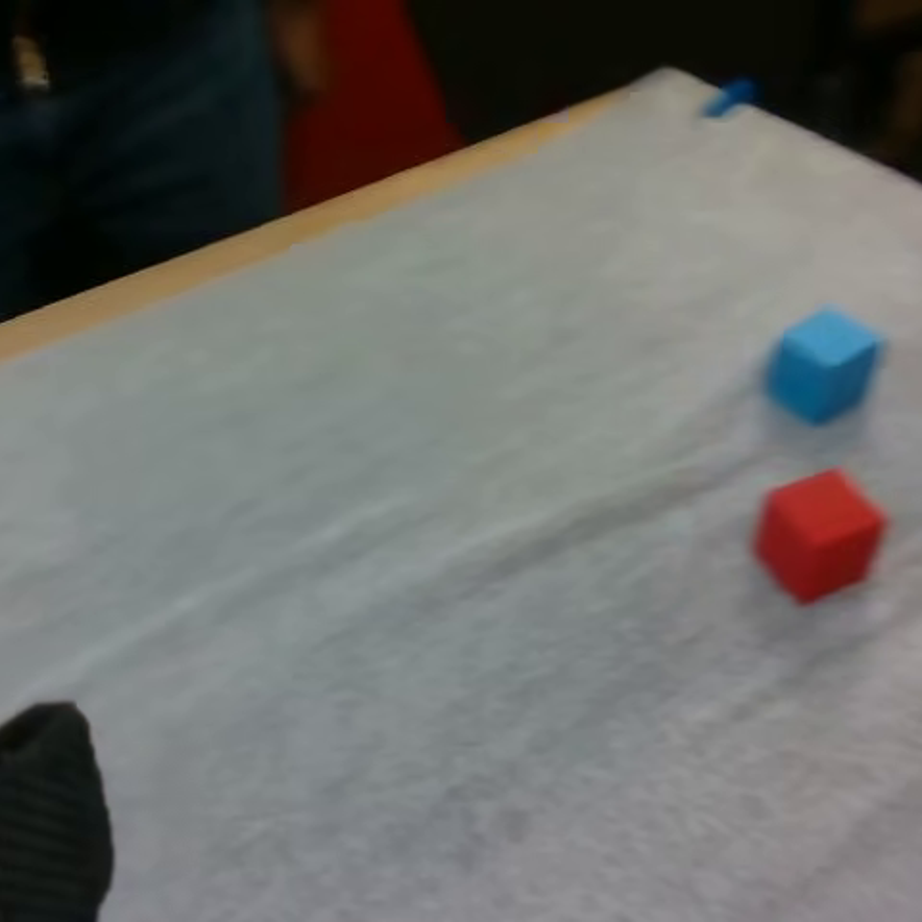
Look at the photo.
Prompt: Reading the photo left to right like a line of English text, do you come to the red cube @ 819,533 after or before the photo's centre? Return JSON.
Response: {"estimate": "after"}

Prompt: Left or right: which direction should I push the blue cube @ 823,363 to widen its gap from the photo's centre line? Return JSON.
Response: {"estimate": "right"}

